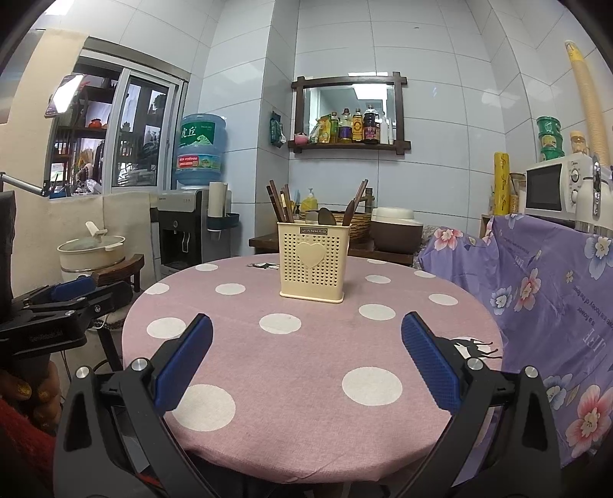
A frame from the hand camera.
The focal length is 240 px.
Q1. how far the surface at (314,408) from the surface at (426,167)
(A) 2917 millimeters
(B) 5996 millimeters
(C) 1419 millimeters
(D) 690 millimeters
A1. (C)

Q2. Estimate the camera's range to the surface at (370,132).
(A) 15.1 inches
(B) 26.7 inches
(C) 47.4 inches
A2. (C)

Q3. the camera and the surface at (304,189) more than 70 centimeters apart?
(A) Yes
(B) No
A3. (A)

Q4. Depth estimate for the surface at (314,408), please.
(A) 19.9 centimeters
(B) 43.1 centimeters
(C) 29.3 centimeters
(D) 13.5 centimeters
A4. (A)

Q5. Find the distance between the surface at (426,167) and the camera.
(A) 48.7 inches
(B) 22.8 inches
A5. (A)

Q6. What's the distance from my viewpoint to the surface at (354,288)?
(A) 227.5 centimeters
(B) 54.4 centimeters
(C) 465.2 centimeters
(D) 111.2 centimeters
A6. (B)

